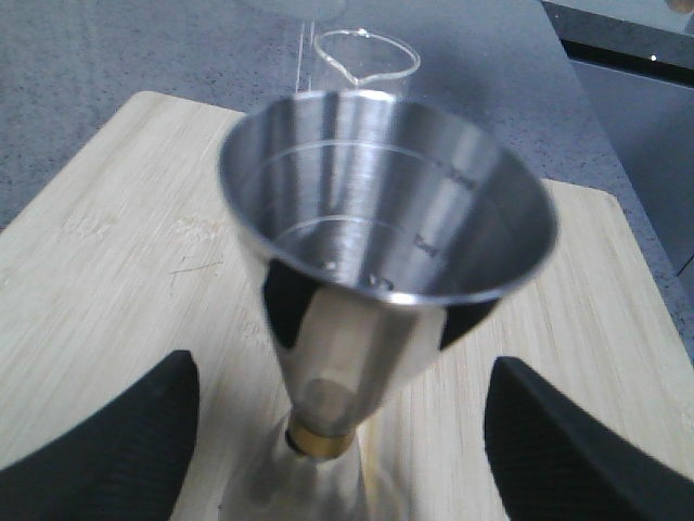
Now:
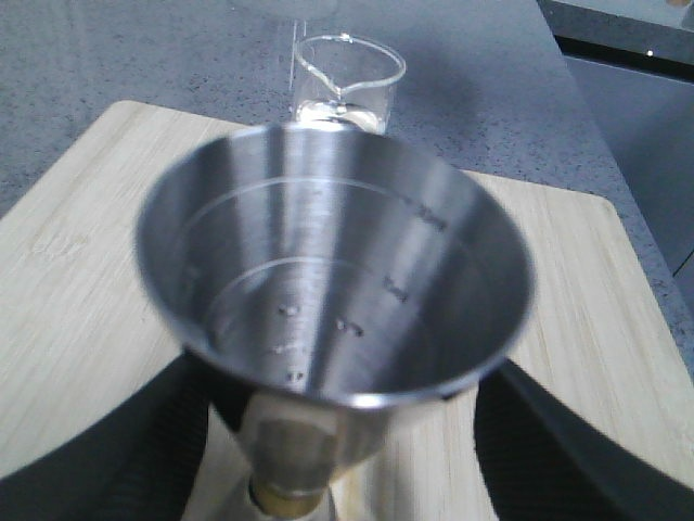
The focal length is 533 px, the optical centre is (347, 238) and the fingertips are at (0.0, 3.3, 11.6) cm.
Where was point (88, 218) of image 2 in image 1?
[115, 200]
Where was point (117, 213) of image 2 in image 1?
[143, 196]
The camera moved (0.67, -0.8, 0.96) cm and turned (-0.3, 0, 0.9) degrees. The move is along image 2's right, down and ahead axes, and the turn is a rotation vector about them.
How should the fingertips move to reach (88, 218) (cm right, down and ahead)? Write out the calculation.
Same point in image 1: (115, 200)
Lens distortion: small
With the camera's turn undone = (115, 200) rotated by (0.3, 0, -0.9) degrees = (114, 201)
Parallax in x = 114 - 88 = 26 px
Pixels from centre = 114 - 347 = -233 px
Depth = (focal length * move right - pixels from centre * move ahead) / parallax = (533 * 0.67 - (-233) * 0.96) / 26 = (357.11 - (-223.68)) / 26 = 580.79 / 26 = 22.3 cm
Right of the camera = (x - centre x) * depth / focal length = (88 - 347) * 22.3 / 533 = -10.8 cm
Down from the camera = (y - centre y) * depth / focal length = (218 - 238) * 22.3 / 533 = -0.8 cm
Offset = (right, down, depth) - fingertips = (-10.8, -0.8, 22.3) - (0.0, 3.3, 11.6) = (-10.8, -4.1, 10.7) cm
Between the fingers? no
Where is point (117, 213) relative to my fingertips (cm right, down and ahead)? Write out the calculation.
Same point in image 1: (143, 196)
Lens distortion: small
With the camera's turn undone = (143, 196) rotated by (0.3, 0, -0.9) degrees = (142, 196)
Parallax in x = 142 - 117 = 25 px
Pixels from centre = 142 - 347 = -205 px
Depth = (focal length * move right - pixels from centre * move ahead) / parallax = (533 * 0.67 - (-205) * 0.96) / 25 = (357.11 - (-196.8)) / 25 = 553.91 / 25 = 22.2 cm
Right of the camera = (x - centre x) * depth / focal length = (117 - 347) * 22.2 / 533 = -9.6 cm
Down from the camera = (y - centre y) * depth / focal length = (213 - 238) * 22.2 / 533 = -1.0 cm
Offset = (right, down, depth) - fingertips = (-9.6, -1.0, 22.2) - (0.0, 3.3, 11.6) = (-9.6, -4.3, 10.6) cm
Between the fingers? no
